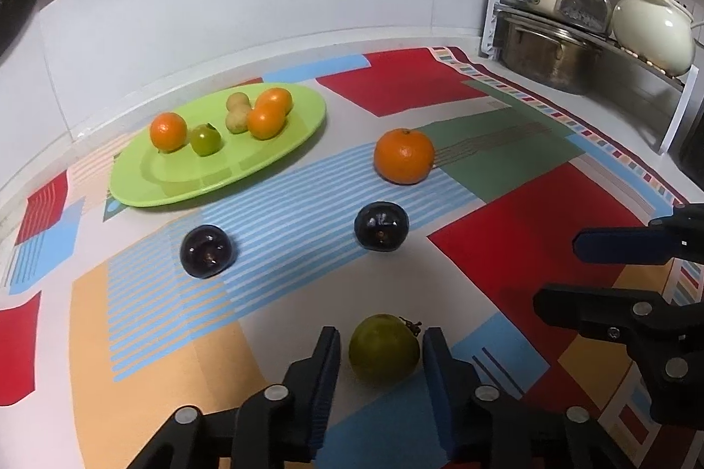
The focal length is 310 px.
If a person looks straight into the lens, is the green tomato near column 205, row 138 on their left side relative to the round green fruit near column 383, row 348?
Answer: no
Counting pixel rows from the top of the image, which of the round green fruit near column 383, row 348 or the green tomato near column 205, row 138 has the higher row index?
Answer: the round green fruit
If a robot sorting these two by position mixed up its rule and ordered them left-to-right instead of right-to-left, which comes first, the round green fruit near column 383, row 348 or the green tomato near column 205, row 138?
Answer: the green tomato
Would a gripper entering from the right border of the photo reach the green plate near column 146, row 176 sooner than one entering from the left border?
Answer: no
